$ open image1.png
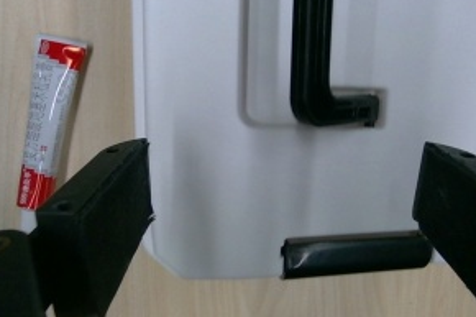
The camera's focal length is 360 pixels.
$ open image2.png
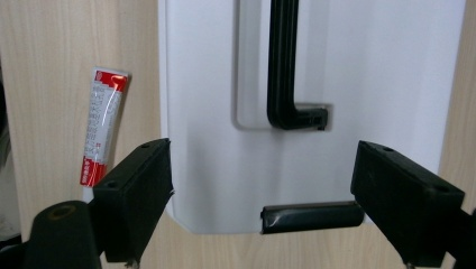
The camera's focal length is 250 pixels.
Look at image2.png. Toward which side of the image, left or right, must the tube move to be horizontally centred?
right

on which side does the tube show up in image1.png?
left

